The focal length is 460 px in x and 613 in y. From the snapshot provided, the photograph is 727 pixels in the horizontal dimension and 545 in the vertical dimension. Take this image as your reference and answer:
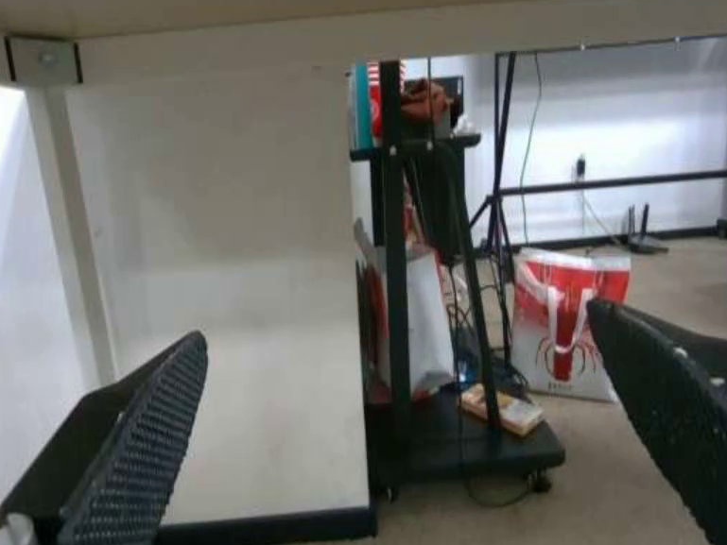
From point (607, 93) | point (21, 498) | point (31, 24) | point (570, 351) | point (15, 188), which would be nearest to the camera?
point (21, 498)

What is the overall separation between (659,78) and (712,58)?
12.68 inches

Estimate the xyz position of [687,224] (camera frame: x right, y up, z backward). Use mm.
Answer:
(2112, 234, -3015)

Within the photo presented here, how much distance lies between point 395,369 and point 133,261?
1.764 ft

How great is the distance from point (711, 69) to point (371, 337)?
2937 millimetres

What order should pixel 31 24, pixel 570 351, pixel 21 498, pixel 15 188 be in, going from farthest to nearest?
1. pixel 570 351
2. pixel 15 188
3. pixel 31 24
4. pixel 21 498

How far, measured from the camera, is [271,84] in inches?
30.45

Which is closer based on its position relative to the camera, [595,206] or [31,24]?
[31,24]

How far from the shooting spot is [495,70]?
2.516m

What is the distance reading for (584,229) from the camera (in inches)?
118.33

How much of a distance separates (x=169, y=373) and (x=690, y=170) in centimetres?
363.7

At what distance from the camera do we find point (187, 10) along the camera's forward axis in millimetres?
545

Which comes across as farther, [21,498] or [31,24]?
[31,24]

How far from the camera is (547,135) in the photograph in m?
2.924

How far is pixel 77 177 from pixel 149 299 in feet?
0.638

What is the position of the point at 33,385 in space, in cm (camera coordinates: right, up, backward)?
(-60.6, -15.7, -83.0)

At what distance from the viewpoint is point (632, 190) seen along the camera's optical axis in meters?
2.967

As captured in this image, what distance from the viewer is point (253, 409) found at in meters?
0.861

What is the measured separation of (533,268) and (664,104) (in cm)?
224.4

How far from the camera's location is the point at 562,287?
4.240 feet

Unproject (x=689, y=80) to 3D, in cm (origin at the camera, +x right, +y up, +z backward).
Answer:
(202.5, 89.3, -289.2)

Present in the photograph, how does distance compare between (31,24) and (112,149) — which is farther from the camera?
(112,149)

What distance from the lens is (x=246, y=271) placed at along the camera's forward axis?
0.819 metres
